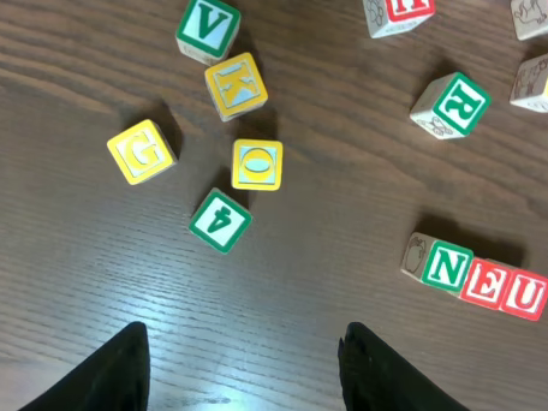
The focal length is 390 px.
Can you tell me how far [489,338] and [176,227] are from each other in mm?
250

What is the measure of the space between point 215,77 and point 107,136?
0.084 meters

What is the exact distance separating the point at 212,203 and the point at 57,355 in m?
0.158

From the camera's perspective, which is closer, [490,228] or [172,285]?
[172,285]

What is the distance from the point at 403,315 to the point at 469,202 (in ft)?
0.312

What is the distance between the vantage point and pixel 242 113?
24.9 centimetres

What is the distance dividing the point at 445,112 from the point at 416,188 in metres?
0.057

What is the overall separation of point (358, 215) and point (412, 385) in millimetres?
221

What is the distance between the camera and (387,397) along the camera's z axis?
0.068 metres

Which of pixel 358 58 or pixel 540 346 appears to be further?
pixel 540 346

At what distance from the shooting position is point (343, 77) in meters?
0.271

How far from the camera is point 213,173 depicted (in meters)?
0.264

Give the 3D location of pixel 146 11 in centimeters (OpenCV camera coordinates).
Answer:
(-8.3, -12.6, 24.7)

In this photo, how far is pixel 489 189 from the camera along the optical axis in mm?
295

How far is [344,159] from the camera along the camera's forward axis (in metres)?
0.277

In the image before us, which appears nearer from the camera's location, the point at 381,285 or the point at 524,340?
the point at 381,285

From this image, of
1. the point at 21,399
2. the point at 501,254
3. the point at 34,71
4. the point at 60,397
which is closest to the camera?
the point at 60,397

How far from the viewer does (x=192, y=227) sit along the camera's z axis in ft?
0.776

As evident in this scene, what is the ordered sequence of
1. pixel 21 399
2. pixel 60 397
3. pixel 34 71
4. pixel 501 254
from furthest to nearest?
1. pixel 501 254
2. pixel 21 399
3. pixel 34 71
4. pixel 60 397

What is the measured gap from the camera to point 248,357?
28.1 centimetres

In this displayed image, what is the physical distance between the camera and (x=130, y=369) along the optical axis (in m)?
0.077

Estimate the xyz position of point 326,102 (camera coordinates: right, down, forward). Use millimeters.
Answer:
(35, -70, 271)

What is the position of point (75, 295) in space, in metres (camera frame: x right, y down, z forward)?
(-0.138, 0.062, 0.258)
